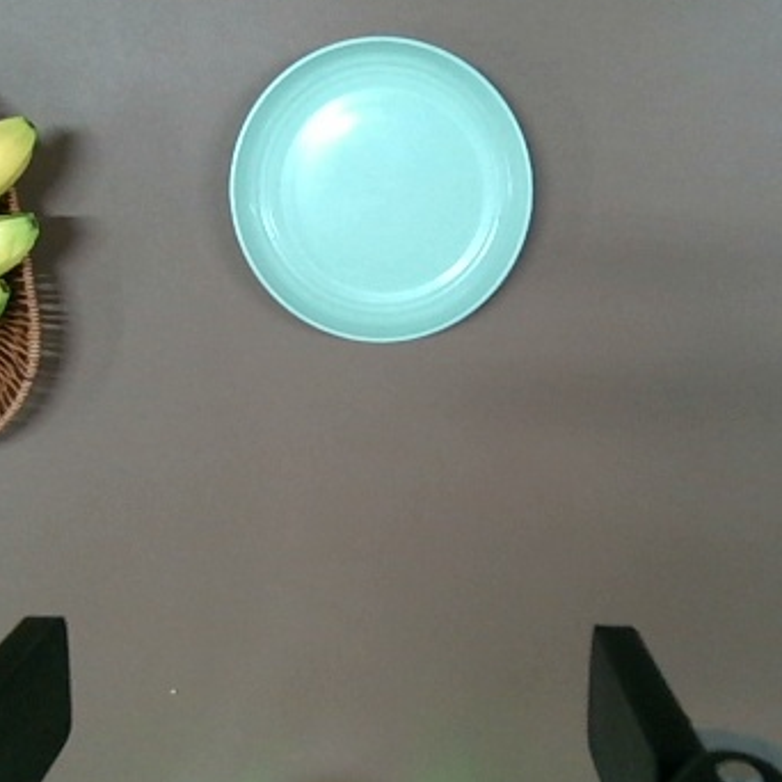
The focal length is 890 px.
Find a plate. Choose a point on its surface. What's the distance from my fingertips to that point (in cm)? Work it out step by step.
Where the fingertips would meet: pixel (331, 676), depth ≈ 16.4 cm
Plate: pixel (382, 170), depth ≈ 59.8 cm
Ahead = object depth − fingertip depth = 59.8 − 16.4 = 43.4 cm
Right of the fingertips ≈ 0.8 cm
Down from the fingertips ≈ -17.7 cm
Straight-line distance = √(ahead² + right² + down²) = √(43.4² + 0.8² + (-17.7)²) = 46.9 cm
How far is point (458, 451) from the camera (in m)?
0.650
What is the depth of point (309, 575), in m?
0.675
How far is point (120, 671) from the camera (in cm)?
69.8
